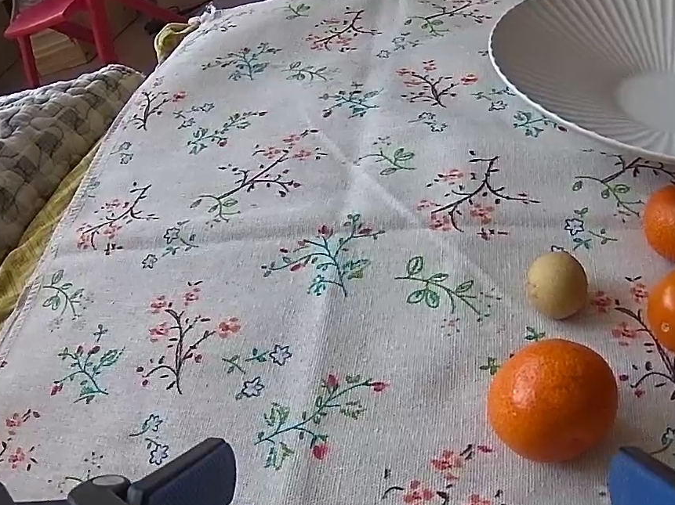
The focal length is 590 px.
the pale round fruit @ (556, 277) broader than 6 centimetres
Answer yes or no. No
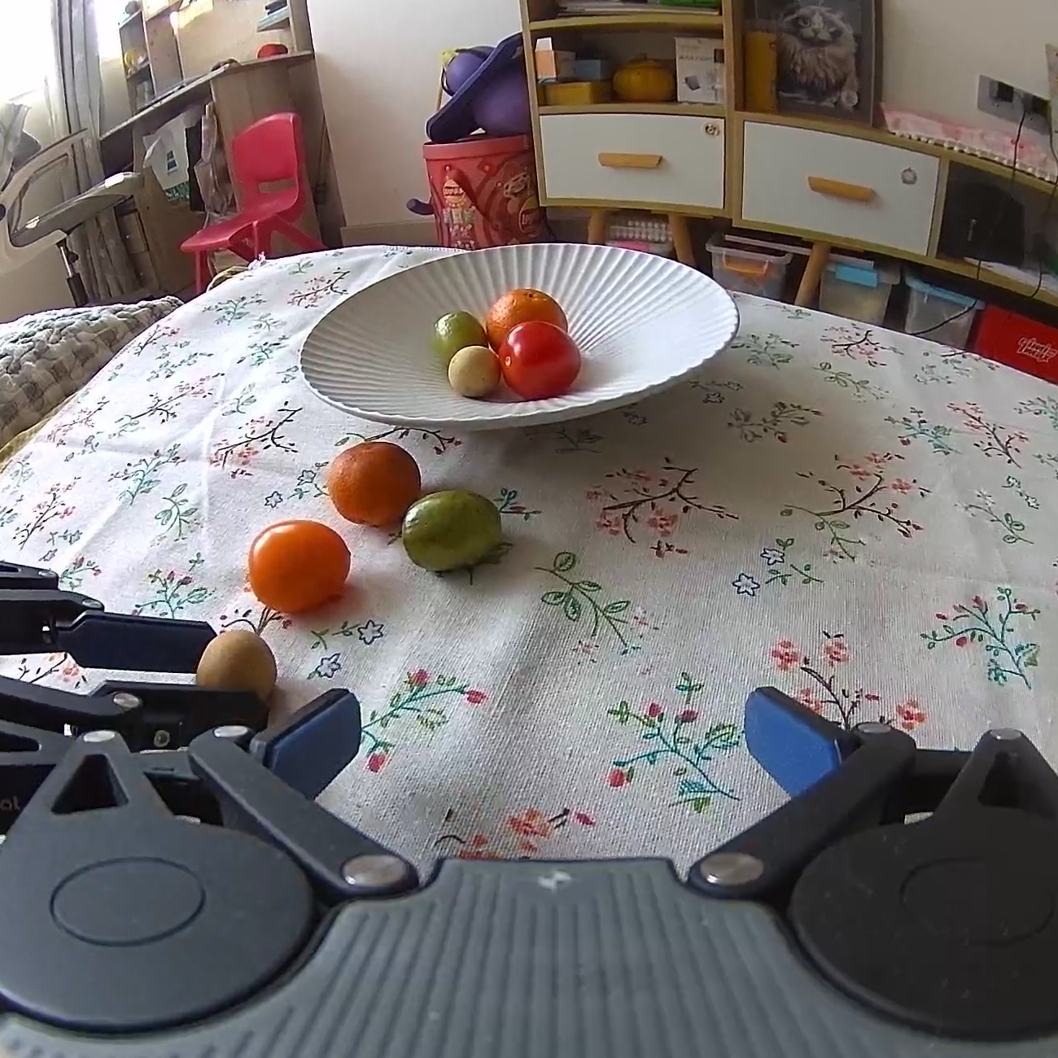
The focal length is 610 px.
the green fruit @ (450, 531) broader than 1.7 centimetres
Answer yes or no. Yes
